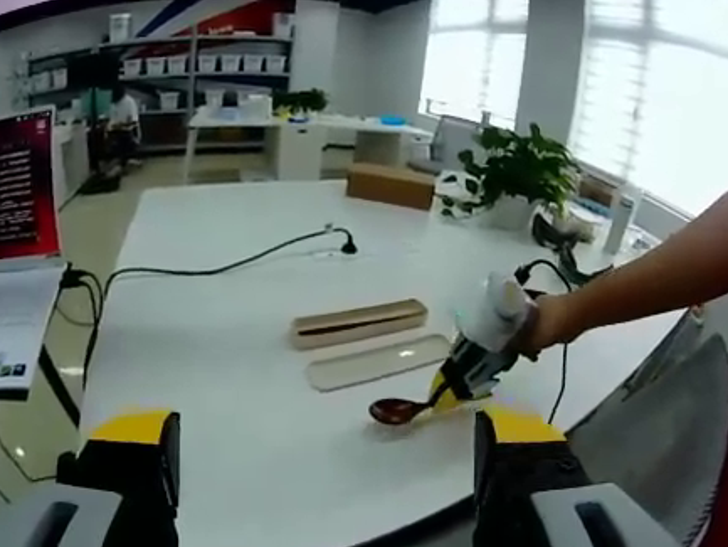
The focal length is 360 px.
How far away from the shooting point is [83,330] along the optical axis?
4.888 ft

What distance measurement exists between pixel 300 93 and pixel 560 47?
108.84 inches

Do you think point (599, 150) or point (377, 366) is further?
point (599, 150)

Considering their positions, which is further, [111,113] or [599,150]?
[111,113]

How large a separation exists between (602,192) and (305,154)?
8.398ft

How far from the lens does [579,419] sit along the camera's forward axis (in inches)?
17.59

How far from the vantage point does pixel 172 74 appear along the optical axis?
14.821 feet

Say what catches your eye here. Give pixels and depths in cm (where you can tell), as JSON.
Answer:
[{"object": "black cable", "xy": [217, 271]}, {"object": "spoon", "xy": [399, 411], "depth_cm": 40.0}, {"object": "case", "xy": [358, 322], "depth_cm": 58.3}, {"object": "cardboard box", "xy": [394, 187], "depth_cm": 118.7}]

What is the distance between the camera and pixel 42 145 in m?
0.33

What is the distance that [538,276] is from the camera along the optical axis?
2.848ft

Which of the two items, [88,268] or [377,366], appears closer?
[377,366]

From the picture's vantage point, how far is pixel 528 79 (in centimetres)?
278.3

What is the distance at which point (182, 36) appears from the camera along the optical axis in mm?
4364

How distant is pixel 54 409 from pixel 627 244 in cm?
260.6

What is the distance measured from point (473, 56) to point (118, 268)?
4.25 m

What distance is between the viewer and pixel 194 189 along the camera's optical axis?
3.655ft

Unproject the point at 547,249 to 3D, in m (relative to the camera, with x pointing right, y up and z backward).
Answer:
(0.598, 0.069, -1.049)

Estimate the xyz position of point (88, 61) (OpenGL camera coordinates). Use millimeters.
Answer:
(-3183, 2431, -2636)
